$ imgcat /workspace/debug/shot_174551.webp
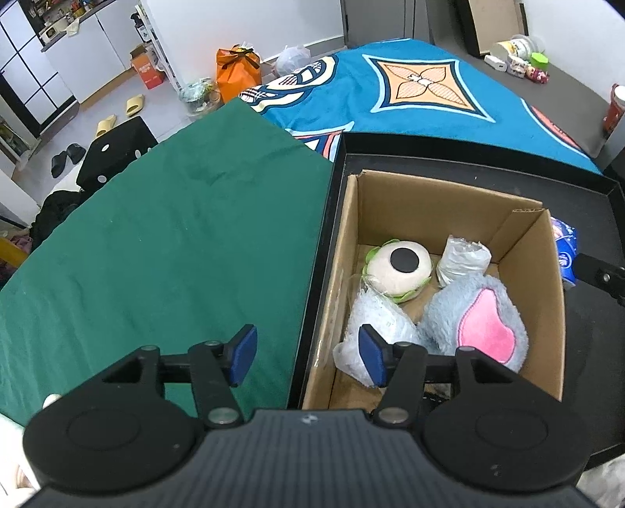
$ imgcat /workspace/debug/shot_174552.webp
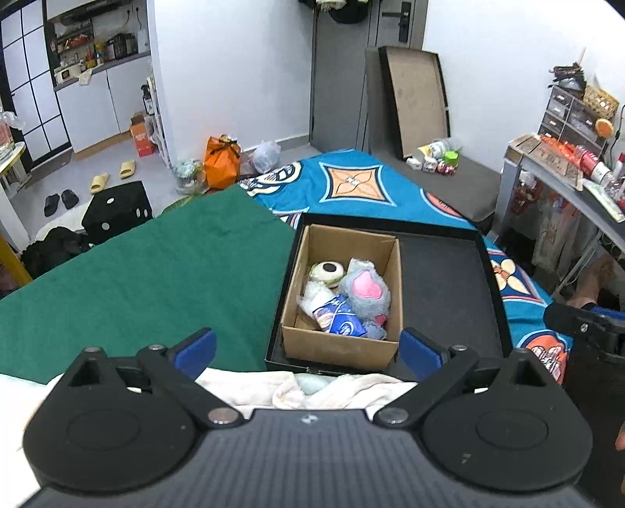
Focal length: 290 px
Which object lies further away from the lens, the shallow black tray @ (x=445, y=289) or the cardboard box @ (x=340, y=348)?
The shallow black tray.
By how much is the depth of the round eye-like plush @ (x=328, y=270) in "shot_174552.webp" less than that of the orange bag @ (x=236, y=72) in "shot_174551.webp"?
49.7 cm.
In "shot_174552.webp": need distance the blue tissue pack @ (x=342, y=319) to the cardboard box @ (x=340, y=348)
~4.8 cm.
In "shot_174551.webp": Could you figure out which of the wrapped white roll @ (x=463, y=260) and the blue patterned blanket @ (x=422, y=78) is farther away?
The blue patterned blanket.
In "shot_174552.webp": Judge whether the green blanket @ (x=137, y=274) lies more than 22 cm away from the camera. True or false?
True.
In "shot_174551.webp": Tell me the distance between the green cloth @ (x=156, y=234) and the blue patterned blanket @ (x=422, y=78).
~45.8 cm.
